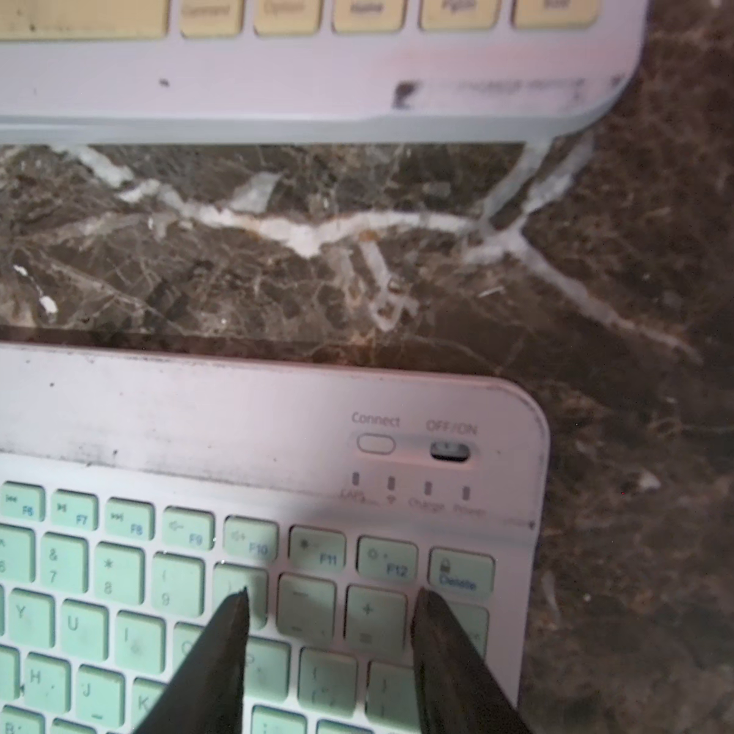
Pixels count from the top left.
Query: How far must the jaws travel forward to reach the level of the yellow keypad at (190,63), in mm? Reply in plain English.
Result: Measured along the approach axis, the fingertips are short of the yellow keypad at (190,63) by 46 mm.
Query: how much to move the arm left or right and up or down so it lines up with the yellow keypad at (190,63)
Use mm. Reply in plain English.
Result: To point right at the yellow keypad at (190,63), I need to shift 31 mm to the left and 105 mm up.
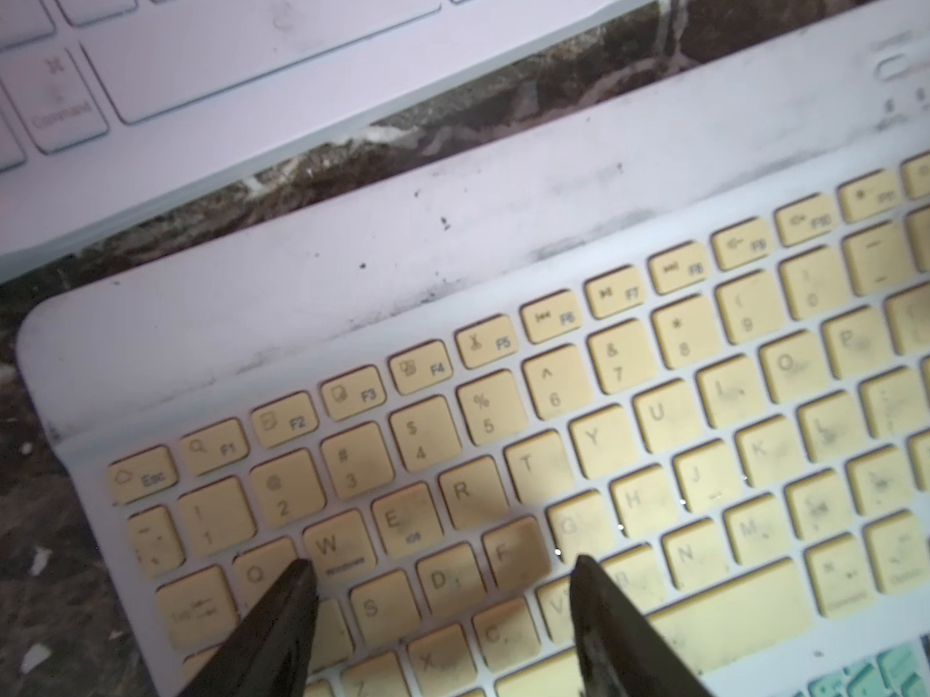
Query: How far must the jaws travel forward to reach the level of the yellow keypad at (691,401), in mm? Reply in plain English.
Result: Measured along the approach axis, the fingertips are short of the yellow keypad at (691,401) by 21 mm.
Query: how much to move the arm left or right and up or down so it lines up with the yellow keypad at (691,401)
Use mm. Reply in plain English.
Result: To point right at the yellow keypad at (691,401), I need to shift 60 mm to the right and 31 mm up.
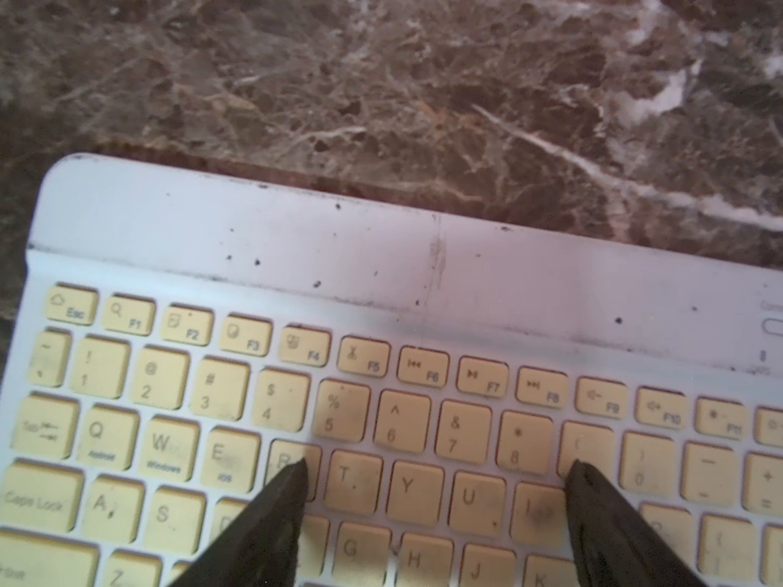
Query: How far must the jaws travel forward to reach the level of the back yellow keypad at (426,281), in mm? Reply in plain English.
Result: Measured along the approach axis, the fingertips are short of the back yellow keypad at (426,281) by 29 mm.
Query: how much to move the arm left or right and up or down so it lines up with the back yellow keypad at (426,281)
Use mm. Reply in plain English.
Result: To point right at the back yellow keypad at (426,281), I need to shift 3 mm to the left and 41 mm up.
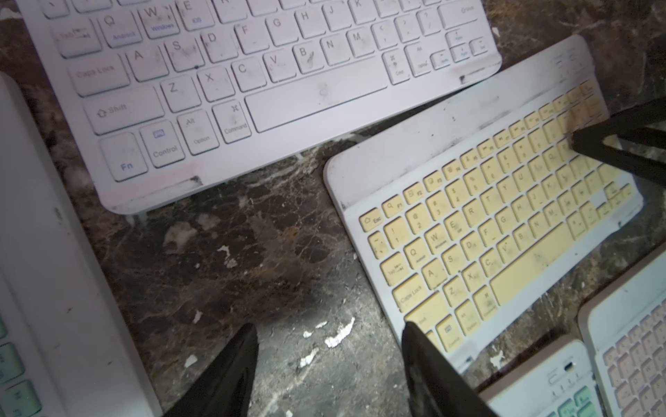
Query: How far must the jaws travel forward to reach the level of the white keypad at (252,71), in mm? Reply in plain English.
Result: Measured along the approach axis, the fingertips are short of the white keypad at (252,71) by 80 mm.
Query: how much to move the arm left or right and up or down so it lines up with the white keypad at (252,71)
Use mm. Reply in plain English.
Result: To point right at the white keypad at (252,71), I need to shift 41 mm to the left and 90 mm up.
